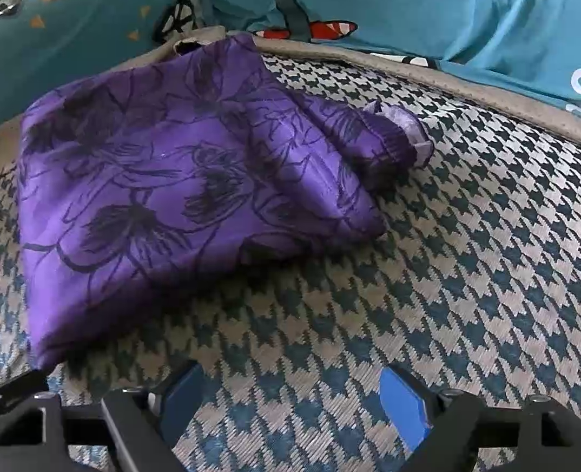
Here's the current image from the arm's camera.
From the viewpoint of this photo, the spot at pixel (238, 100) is 32.5 cm away.
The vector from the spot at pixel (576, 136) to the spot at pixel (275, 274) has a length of 31.3 cm.
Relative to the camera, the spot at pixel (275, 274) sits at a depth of 24.6 cm.
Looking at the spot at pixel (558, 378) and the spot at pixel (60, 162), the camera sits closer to the spot at pixel (558, 378).
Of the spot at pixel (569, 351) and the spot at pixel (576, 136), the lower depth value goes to the spot at pixel (569, 351).
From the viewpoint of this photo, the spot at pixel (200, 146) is 26.9 cm away.
